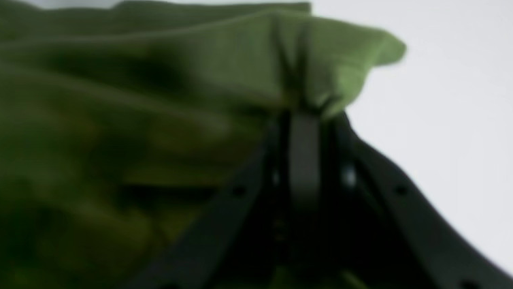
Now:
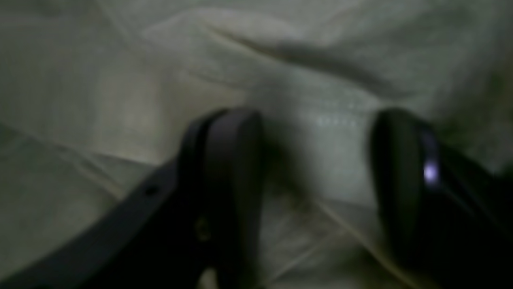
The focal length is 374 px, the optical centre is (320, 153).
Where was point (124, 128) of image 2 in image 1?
out of view
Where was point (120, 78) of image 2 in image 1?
out of view
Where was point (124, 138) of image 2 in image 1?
out of view
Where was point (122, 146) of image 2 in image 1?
out of view
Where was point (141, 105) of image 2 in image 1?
out of view
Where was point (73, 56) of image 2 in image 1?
out of view
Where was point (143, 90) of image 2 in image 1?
out of view
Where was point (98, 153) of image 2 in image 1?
out of view
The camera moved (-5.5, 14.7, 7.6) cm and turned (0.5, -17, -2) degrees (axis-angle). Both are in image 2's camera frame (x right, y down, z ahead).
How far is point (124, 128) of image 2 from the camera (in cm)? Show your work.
In image 1: out of view, so can't triangulate
Depth: about 12.8 cm
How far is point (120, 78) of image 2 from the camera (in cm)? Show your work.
In image 1: out of view, so can't triangulate
Depth: about 13.2 cm
